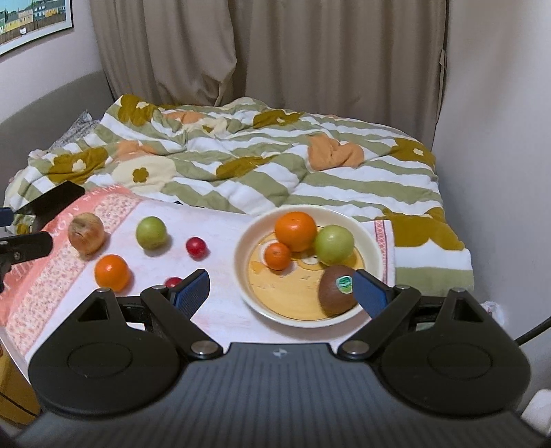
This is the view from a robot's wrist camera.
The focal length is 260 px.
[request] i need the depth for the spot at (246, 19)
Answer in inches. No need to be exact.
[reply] 43 in
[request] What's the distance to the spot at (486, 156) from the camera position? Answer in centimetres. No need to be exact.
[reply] 65 cm
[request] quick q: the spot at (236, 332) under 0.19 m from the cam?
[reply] nope
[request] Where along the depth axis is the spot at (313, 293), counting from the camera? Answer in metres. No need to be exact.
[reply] 0.32 m
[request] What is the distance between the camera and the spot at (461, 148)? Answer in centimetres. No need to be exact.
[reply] 84 cm
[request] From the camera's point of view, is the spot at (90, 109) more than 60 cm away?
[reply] yep
